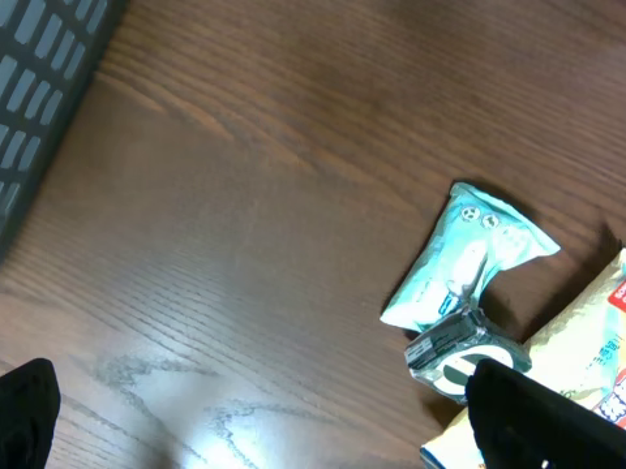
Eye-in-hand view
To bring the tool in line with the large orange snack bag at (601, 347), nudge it right.
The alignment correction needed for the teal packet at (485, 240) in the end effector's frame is 16.8 centimeters to the right and 6.7 centimeters down.
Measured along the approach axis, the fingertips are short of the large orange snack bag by 15.6 centimeters.
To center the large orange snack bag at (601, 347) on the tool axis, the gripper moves 23.8 centimeters to the right and 12.4 centimeters down.
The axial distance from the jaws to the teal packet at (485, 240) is 20.7 centimeters.
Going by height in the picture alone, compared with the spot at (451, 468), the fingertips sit higher.
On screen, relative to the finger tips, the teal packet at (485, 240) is higher.
